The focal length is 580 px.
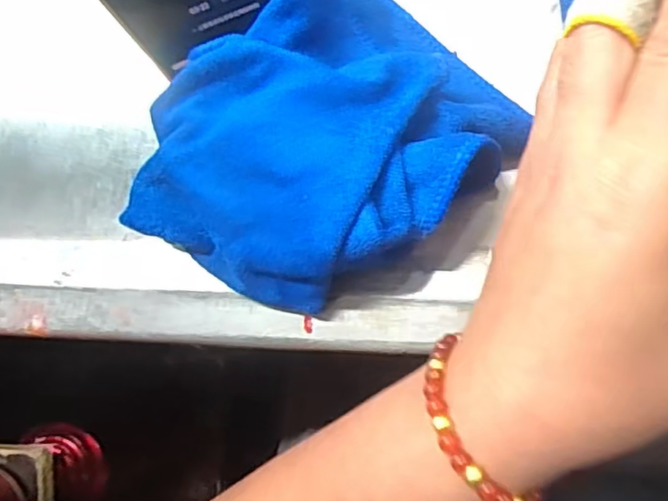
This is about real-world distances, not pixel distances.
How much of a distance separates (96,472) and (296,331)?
0.357 metres

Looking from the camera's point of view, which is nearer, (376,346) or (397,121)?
(397,121)

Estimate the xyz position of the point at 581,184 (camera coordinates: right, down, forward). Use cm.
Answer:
(6.4, -1.7, 14.1)

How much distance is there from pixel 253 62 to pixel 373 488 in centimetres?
15.9

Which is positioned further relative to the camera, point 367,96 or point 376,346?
point 376,346

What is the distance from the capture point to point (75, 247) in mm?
302

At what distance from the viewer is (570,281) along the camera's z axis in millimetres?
141

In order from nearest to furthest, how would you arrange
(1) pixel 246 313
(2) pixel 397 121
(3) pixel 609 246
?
(3) pixel 609 246 → (2) pixel 397 121 → (1) pixel 246 313

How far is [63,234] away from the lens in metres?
0.304

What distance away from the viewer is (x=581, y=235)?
13.9cm

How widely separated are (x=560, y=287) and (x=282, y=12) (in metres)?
0.160

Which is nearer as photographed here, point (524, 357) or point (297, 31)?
point (524, 357)

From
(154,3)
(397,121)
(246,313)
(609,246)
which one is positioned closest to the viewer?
(609,246)

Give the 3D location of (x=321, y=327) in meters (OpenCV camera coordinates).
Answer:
(-0.003, 0.033, 0.262)

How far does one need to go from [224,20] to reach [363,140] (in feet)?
0.274

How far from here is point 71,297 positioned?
0.292m

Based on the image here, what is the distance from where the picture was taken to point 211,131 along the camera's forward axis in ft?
0.797

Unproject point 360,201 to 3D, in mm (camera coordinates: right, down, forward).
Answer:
(11, -18, 214)

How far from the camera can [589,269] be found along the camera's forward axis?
0.138 m

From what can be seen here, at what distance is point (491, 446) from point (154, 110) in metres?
0.190

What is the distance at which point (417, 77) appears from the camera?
21.6 cm

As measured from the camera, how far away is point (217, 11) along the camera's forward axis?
242 millimetres
